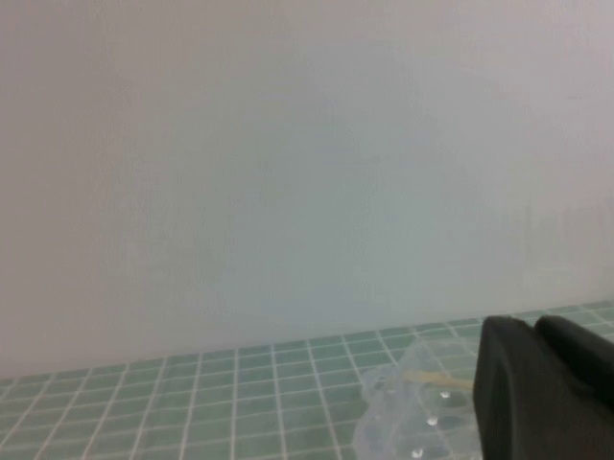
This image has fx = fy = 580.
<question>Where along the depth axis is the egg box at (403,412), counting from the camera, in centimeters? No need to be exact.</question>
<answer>57</answer>
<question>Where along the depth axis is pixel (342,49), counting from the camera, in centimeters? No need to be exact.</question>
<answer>68</answer>
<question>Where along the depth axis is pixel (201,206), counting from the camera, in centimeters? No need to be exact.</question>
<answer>72</answer>
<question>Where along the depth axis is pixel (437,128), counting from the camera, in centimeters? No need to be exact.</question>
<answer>72</answer>
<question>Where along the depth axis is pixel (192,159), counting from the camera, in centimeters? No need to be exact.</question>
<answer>71</answer>
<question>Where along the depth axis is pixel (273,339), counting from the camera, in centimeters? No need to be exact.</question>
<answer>79</answer>
